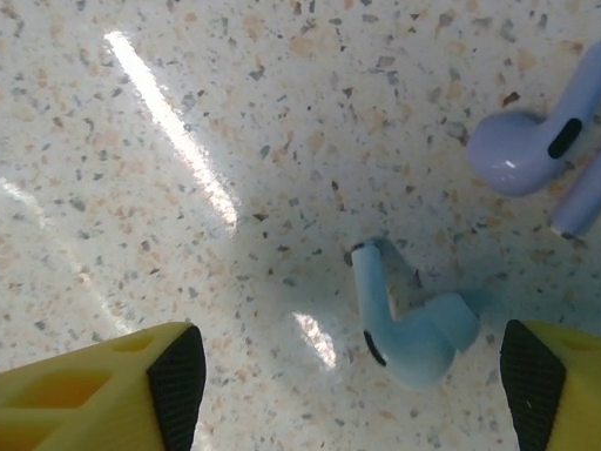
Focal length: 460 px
[request] For someone standing opposite the camera and facing it, is the pale-lavender earbud near (517, 150) to their right or left of the small white earbud near (416, 348)?
[reply] left
[request] If the pale-lavender earbud near (517, 150) were shoved straight away from the small white earbud near (416, 348), which way would it slide in the camera's view, right or left?
[reply] right
